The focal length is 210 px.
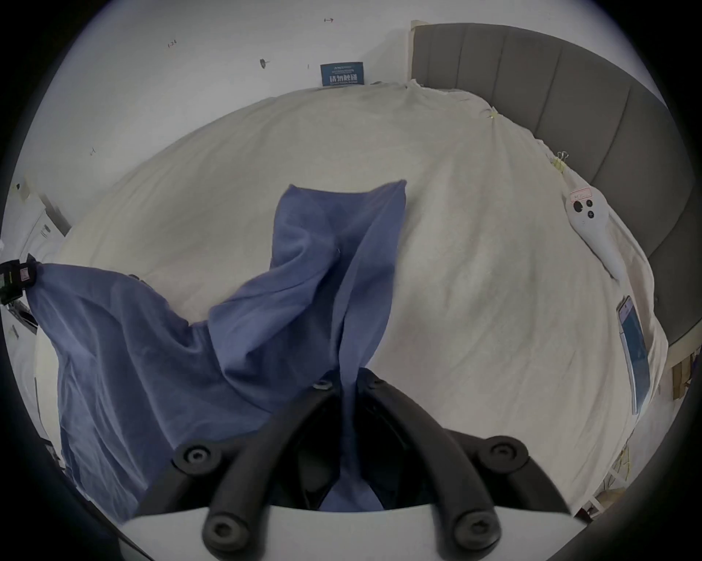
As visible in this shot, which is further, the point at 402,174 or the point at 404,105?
the point at 404,105

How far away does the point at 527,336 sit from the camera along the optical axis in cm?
13.2

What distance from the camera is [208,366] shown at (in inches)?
5.29

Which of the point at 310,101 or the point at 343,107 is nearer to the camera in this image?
the point at 343,107

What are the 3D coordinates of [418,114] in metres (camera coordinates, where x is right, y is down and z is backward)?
(0.139, -0.345, -0.324)

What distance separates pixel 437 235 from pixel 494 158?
0.705 ft

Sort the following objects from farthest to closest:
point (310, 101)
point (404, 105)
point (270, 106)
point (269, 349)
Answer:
point (270, 106) → point (310, 101) → point (404, 105) → point (269, 349)

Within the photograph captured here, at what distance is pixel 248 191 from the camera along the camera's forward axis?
0.749 ft

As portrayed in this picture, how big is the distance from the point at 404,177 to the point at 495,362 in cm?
20.9

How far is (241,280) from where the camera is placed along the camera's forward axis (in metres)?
0.170

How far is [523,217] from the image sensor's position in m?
0.186

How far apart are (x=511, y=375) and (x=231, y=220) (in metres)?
0.311

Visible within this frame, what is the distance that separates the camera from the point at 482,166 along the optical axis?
8.82 inches

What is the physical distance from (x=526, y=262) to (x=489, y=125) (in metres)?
0.361

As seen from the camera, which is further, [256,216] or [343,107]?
[343,107]

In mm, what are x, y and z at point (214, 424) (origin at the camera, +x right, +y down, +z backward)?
(-105, 110, -112)

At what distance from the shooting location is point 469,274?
16.0 centimetres

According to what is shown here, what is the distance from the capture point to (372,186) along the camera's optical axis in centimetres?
21.2

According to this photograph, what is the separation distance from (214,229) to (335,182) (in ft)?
0.498

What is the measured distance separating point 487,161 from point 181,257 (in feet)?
1.405

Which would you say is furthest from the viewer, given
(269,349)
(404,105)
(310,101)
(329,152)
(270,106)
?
(270,106)

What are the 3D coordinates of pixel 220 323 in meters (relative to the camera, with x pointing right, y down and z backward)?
(-0.098, 0.031, -0.134)

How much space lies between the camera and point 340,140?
271 mm
